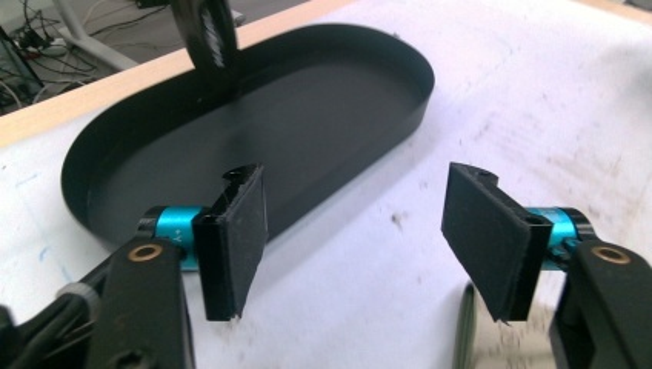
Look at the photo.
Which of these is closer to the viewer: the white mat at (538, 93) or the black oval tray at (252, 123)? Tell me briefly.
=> The black oval tray is nearer the lens.
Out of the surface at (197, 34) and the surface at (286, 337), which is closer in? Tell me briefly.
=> The surface at (286, 337), I think.
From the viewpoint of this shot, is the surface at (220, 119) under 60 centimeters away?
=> yep
